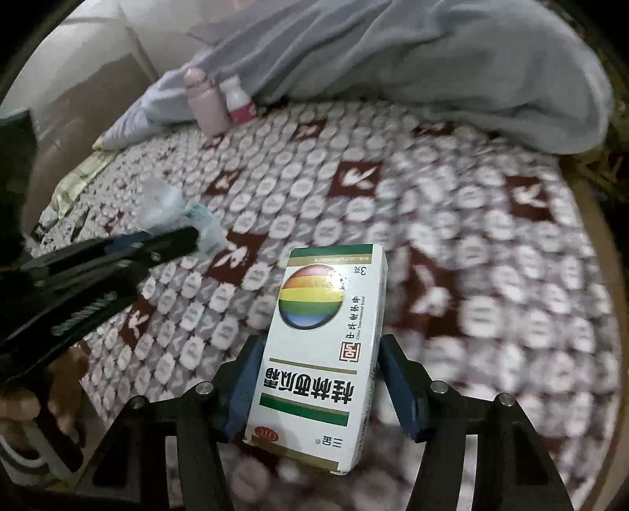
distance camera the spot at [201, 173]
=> about 13.2 inches
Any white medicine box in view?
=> yes
